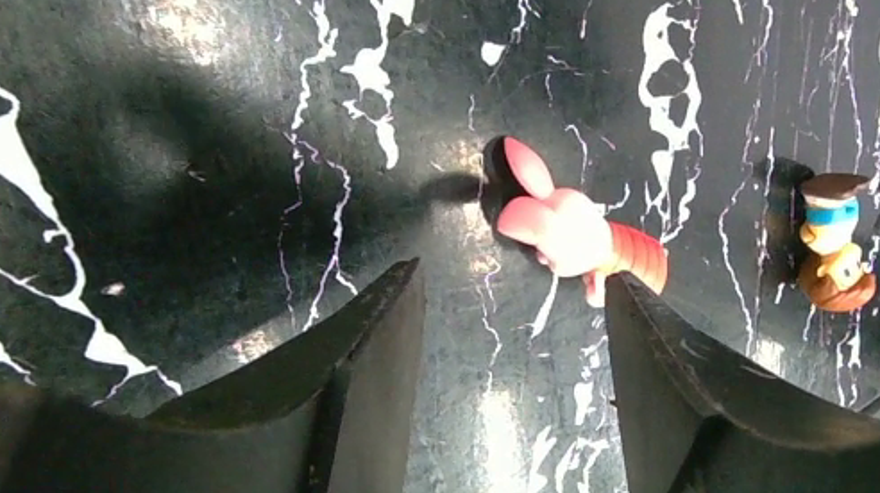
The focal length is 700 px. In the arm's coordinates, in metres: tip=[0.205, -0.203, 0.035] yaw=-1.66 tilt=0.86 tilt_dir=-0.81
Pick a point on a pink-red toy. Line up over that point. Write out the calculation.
Pink-red toy: pixel (553, 220)
Going straight down, the gripper lands at: (451, 248)
Offset right in the image ≈ 0.019 m
Offset up in the image ≈ 0.008 m
Image right, in the arm's axes = (cos(yaw), sin(yaw)) = (cos(-1.66), sin(-1.66)) = (-0.089, -0.996)
Image up, in the arm's axes = (-sin(yaw), cos(yaw)) = (0.996, -0.089)
Move = offset right × image right + offset up × image up = 0.019 × (-0.089, -0.996) + 0.008 × (0.996, -0.089) = (0.006, -0.020) m
Target = tip + move = (0.205, -0.203) + (0.006, -0.020) = (0.211, -0.223) m
Length of the move = √(0.006² + (-0.020)²) = 0.021 m
Already lined up (within 0.02 m)? 0.021 ≥ 0.02, so no
